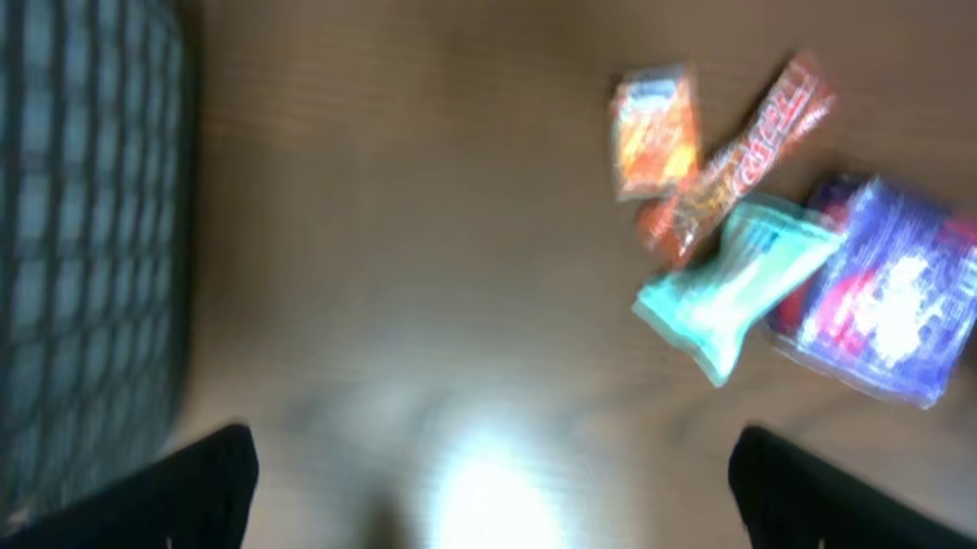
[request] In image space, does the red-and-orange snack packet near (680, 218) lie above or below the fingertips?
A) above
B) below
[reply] A
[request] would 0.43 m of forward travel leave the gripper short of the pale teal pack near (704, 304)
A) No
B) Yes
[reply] A
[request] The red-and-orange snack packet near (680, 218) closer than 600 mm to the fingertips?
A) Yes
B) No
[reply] A
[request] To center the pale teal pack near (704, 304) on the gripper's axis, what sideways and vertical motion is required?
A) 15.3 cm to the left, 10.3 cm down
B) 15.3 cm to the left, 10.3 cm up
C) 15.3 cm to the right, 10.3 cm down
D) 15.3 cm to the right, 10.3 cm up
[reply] C
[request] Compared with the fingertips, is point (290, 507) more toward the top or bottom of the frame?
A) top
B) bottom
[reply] B
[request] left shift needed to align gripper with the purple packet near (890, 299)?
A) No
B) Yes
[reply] A
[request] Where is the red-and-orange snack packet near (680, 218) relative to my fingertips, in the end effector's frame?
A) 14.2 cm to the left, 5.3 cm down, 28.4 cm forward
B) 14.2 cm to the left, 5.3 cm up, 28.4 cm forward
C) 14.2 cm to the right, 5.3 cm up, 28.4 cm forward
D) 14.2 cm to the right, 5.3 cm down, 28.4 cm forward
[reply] D
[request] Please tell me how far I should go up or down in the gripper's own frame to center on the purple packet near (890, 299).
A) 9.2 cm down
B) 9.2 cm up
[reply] A
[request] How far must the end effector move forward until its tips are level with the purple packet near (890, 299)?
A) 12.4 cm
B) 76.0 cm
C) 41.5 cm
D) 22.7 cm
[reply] D
